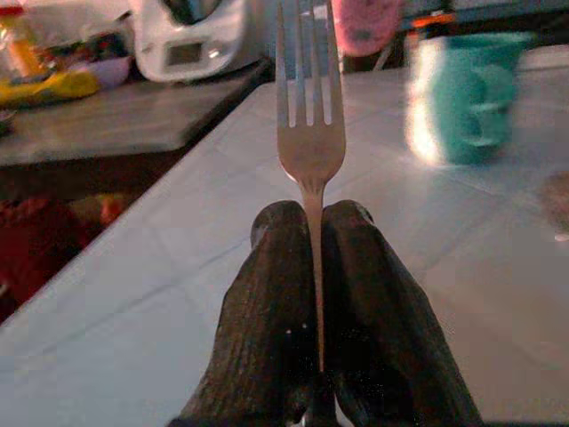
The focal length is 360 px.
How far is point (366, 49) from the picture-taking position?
60.8cm

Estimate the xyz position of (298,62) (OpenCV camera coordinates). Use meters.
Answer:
(0.004, -0.050, 0.123)

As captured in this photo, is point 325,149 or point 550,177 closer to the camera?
point 325,149

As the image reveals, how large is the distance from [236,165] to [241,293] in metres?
0.30

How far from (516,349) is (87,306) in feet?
0.69

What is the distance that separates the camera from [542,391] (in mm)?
120

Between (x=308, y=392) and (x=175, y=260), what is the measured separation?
17.8 centimetres

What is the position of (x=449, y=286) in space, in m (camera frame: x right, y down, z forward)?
(0.077, 0.037, 0.169)

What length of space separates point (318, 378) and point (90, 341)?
0.15m

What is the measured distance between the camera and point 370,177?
11.15 inches

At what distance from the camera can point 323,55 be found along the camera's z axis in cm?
12.2

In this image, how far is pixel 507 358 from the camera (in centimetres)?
13.2

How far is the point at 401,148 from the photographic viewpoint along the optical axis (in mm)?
321

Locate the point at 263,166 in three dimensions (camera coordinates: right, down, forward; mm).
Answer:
(-21, -38, 340)

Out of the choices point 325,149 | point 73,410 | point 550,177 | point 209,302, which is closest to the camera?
point 325,149

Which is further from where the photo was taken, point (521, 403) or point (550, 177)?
point (550, 177)

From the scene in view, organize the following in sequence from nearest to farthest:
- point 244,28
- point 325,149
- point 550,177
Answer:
point 325,149 < point 550,177 < point 244,28

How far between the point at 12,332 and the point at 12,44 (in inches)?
44.63

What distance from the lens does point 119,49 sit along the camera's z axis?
1060 mm

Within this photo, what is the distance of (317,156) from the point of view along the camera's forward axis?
0.364ft

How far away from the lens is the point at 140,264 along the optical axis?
0.752ft

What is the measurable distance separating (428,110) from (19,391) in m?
0.27

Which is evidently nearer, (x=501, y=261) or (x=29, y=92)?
(x=501, y=261)
